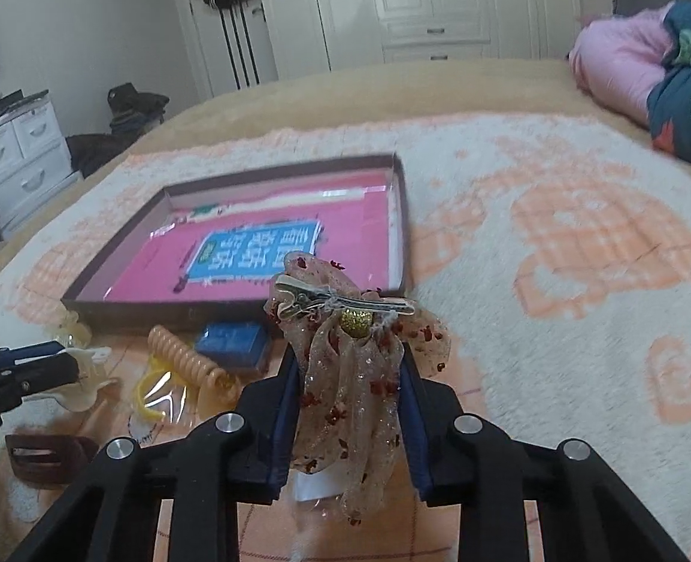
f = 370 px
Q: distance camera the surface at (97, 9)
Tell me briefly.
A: The surface at (97, 9) appears at a camera distance of 154.9 centimeters.
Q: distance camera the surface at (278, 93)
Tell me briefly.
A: The surface at (278, 93) appears at a camera distance of 117.5 centimeters.
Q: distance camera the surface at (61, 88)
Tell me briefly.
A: The surface at (61, 88) appears at a camera distance of 146.8 centimeters.
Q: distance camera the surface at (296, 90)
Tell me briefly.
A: The surface at (296, 90) appears at a camera distance of 117.0 centimeters.
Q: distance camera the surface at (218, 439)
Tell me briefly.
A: The surface at (218, 439) appears at a camera distance of 7.0 centimeters.
